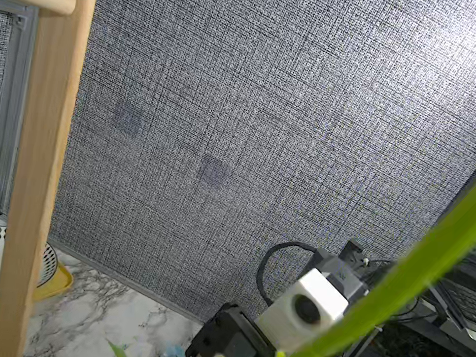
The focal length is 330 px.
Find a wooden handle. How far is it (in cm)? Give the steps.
Position in the image: (51, 91)
Endpoints: (16, 168), (59, 175)
Span in pixels = √((59 − 16)² + (175 − 168)²) = 44 px
Physical span ≈ 4.8 cm
Depth = focal length × physical span / span in pixels = 330 × 4.8 / 44 = 36.0 cm
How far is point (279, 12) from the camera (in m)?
0.65
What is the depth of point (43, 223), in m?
0.40
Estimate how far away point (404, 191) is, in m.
0.72
